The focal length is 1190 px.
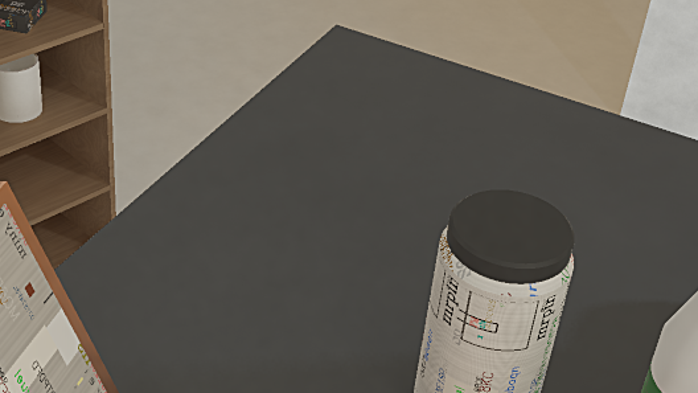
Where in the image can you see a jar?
(492, 318)

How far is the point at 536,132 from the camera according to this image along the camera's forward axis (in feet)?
3.423

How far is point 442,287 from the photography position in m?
0.688

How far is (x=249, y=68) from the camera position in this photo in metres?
2.885

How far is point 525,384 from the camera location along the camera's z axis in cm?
70.9

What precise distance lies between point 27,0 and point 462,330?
4.078 ft

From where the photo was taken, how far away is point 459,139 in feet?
3.360

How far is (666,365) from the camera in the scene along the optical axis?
62.6 cm

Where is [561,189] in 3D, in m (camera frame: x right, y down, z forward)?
(0.174, -0.005, 0.977)

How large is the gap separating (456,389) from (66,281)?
29.6 centimetres

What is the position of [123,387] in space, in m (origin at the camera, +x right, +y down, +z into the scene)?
(-0.145, 0.122, 0.758)

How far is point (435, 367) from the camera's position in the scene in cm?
71.7

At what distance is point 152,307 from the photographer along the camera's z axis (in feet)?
2.689
